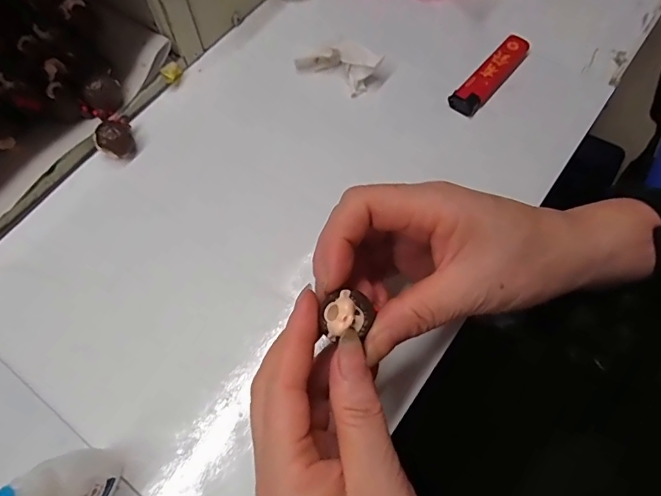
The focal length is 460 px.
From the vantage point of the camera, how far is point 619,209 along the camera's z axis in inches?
9.38

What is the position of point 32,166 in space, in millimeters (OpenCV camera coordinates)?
(-205, -56, 313)

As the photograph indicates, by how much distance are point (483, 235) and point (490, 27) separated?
26.1cm

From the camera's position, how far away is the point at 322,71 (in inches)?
13.99

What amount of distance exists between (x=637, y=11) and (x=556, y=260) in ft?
1.012

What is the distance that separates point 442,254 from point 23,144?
0.291m

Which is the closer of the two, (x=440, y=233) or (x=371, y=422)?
(x=371, y=422)

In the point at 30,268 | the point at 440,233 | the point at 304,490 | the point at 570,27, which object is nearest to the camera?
the point at 304,490

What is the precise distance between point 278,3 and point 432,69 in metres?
0.144

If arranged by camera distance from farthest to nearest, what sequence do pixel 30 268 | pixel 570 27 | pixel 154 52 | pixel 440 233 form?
pixel 570 27 > pixel 154 52 > pixel 30 268 > pixel 440 233

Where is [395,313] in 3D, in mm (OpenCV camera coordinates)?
(29, 30, 207)

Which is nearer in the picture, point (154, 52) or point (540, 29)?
point (154, 52)

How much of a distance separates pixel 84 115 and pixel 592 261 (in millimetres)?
331

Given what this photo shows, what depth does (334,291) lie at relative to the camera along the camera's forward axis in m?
0.208

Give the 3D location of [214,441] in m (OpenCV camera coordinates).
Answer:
(-0.063, 0.105, 0.246)

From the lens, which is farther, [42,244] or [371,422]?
[42,244]

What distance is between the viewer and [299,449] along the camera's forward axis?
0.183 m

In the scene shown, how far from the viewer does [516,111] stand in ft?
1.164

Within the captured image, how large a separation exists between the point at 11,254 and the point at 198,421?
0.175 meters

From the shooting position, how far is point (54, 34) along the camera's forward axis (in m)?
0.339

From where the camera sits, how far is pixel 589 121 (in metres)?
0.350

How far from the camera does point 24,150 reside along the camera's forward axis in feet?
1.029

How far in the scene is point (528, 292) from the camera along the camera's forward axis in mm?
217
